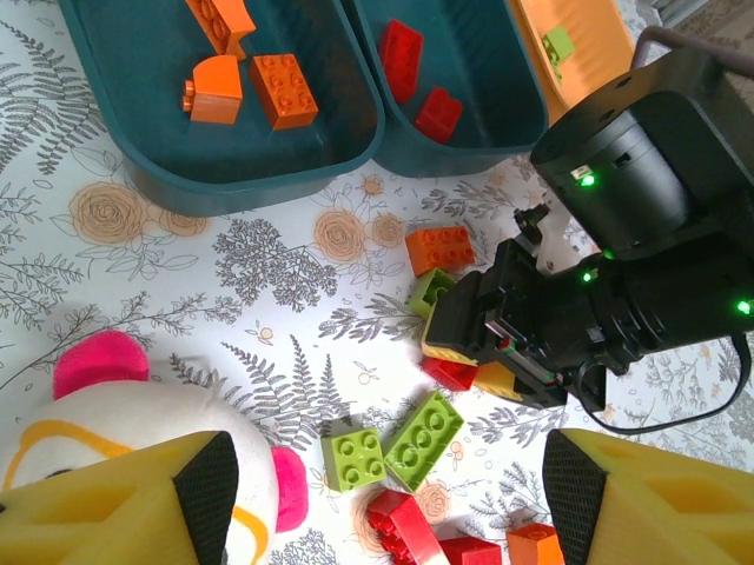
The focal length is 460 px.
Which direction, right or left in the image, do you nudge the green lego @ (425, 436) to move it nearer the orange lego @ (276, 75)?
[1] left [2] right
[1] left
If the picture were mirrored top-to-bottom, would the orange lego @ (276, 75) then sit nearer the top edge than the green lego @ (425, 436)?
[1] yes [2] no
[2] no
In the camera image, the orange lego @ (276, 75) is absent from which side of the small lime green brick @ (436, 281): left or right?
[1] left [2] right
[2] right
